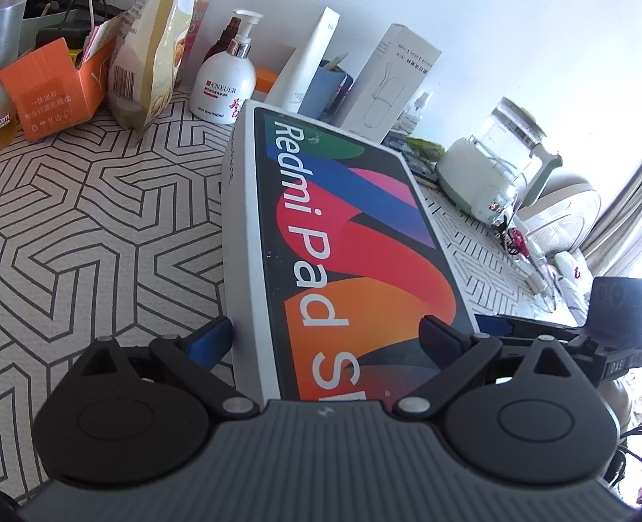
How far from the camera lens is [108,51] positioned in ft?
0.672

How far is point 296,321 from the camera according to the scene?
0.130 meters

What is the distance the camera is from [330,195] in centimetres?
19.2

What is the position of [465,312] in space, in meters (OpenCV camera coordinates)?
(0.102, 0.047, 0.198)

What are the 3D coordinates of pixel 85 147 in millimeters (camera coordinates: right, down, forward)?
(-219, -92, 198)

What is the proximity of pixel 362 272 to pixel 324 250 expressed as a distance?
0.082ft

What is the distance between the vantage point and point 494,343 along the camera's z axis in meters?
0.089

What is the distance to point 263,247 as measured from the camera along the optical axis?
145mm

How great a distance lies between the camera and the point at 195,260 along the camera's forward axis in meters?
0.195

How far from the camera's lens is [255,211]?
156mm

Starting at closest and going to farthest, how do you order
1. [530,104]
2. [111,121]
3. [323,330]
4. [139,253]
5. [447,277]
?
[323,330] → [139,253] → [447,277] → [111,121] → [530,104]

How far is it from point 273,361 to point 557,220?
1.525 meters

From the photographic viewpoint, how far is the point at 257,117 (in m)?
0.202

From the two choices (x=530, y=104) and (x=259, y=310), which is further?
(x=530, y=104)

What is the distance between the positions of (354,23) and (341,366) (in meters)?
0.484

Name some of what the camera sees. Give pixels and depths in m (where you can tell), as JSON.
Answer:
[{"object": "white pump bottle", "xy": [224, 88], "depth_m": 0.293}, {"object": "snack bag", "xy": [148, 64], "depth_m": 0.183}, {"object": "white Redmi Pad SE box", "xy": [341, 241], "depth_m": 0.174}, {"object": "patterned table mat", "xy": [100, 209], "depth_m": 0.174}, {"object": "orange carton", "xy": [55, 92]}, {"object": "kettle", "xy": [498, 169], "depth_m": 0.466}]

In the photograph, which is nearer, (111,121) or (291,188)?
(291,188)

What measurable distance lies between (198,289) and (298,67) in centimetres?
27.1
